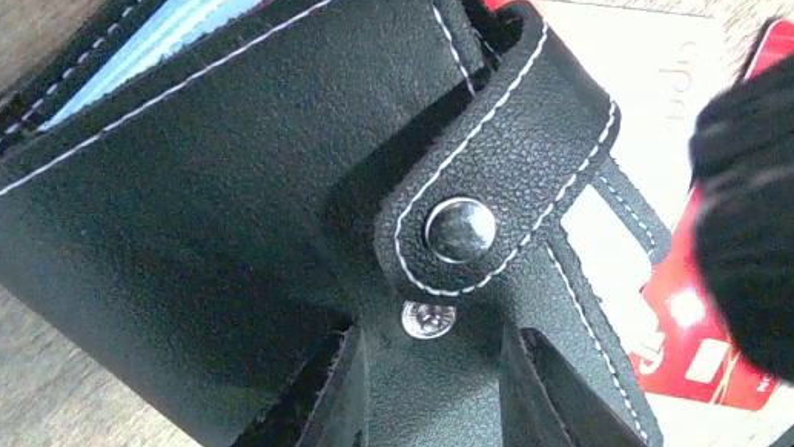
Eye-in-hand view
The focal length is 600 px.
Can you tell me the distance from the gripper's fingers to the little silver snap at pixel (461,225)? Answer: 26mm
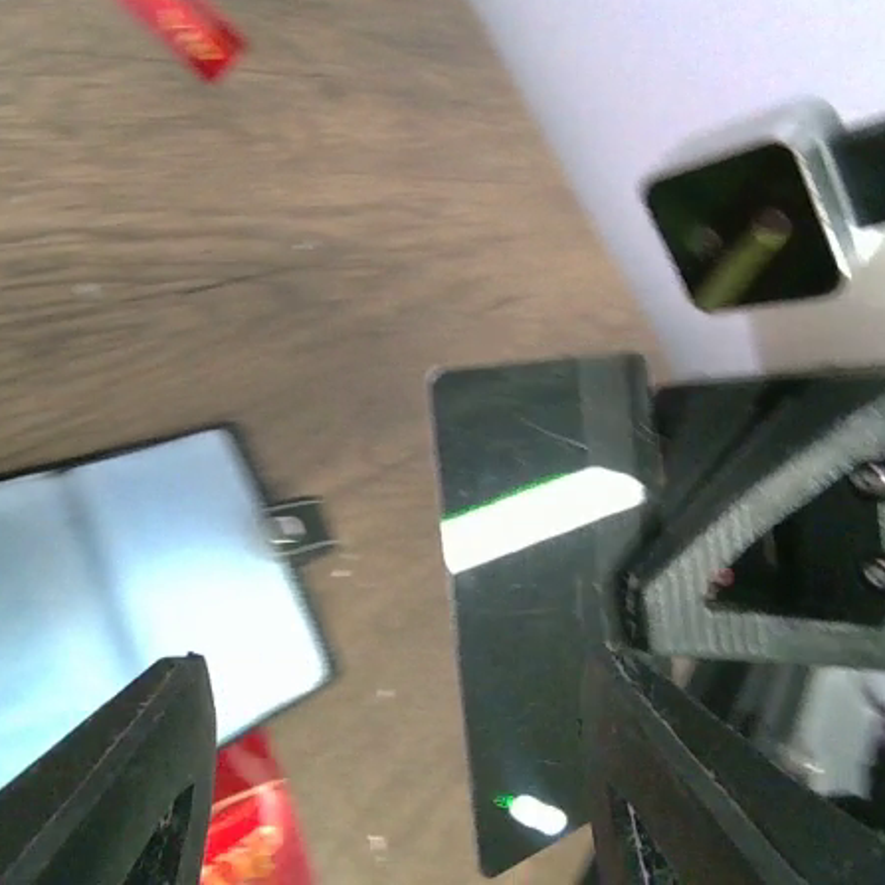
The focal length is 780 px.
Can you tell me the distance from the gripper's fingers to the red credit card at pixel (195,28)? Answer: 379mm
